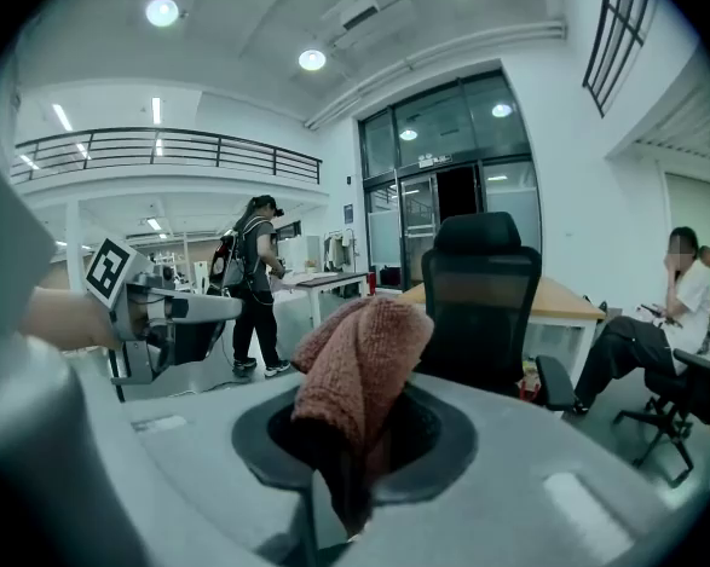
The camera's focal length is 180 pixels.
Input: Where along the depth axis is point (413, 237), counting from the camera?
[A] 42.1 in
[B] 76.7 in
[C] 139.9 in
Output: [C] 139.9 in
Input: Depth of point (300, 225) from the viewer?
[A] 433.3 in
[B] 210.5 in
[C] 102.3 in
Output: [B] 210.5 in
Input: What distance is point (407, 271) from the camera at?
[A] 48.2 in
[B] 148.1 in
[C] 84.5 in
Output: [B] 148.1 in
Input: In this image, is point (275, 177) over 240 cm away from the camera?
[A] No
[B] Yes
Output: [B] Yes
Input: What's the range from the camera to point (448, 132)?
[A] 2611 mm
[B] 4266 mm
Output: [A] 2611 mm
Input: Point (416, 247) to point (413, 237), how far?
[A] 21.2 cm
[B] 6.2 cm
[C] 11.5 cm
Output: [A] 21.2 cm
